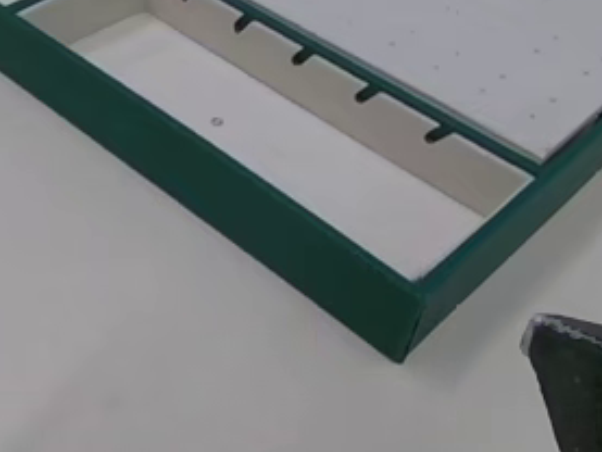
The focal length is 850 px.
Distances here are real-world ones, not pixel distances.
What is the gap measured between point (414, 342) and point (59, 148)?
111mm

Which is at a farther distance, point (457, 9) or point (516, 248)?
point (457, 9)

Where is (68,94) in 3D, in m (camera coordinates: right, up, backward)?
(-0.066, 0.037, -0.238)

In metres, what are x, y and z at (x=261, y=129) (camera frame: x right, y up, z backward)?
(-0.012, 0.028, -0.248)

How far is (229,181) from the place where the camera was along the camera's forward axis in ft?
0.684

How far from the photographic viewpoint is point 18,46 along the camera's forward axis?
0.244 meters

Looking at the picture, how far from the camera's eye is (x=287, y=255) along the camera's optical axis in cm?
20.8

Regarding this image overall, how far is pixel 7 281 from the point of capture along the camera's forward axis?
19.8 centimetres

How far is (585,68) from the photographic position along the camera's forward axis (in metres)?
0.252

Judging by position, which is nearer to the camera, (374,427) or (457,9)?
(374,427)

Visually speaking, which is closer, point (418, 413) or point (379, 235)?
point (418, 413)

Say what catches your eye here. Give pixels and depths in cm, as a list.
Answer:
- tray [311, 29]: 25.2 cm

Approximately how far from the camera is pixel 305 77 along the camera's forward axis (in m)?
0.252

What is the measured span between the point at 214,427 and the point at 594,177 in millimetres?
140

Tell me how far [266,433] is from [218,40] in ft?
0.442

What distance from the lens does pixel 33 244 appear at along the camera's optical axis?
0.208 meters

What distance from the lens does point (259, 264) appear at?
216mm

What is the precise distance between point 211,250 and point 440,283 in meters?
0.059
